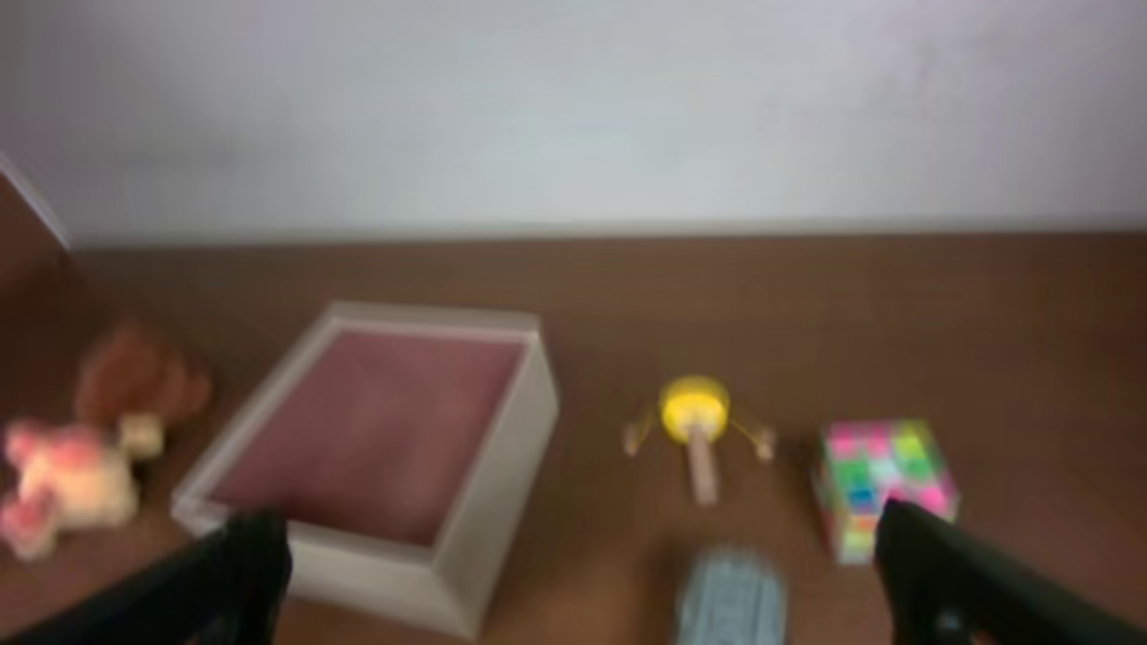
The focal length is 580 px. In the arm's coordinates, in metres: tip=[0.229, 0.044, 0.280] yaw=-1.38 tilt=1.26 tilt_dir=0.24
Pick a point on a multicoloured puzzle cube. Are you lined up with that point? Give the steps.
Multicoloured puzzle cube: pixel (882, 464)
Spot straight below the gripper: below the picture
Error right in the picture ~ 0.156 m
Error up in the picture ~ 0.153 m
Picture right, in the arm's axes = (cos(yaw), sin(yaw)) = (cos(-1.38), sin(-1.38)) = (0.190, -0.982)
Picture up, in the arm's axes = (-sin(yaw), cos(yaw)) = (0.982, 0.190)
Move = error right * picture right + error up * picture up = 0.156 * (0.190, -0.982) + 0.153 * (0.982, 0.190) = (0.180, -0.124) m
New position = tip + move = (0.229, 0.044) + (0.180, -0.124) = (0.409, -0.080) m
Distance to move = sqrt(0.180**2 + (-0.124)**2) = 0.219 m
Lined up (within 0.02 m)? 0.219 >= 0.02, so no
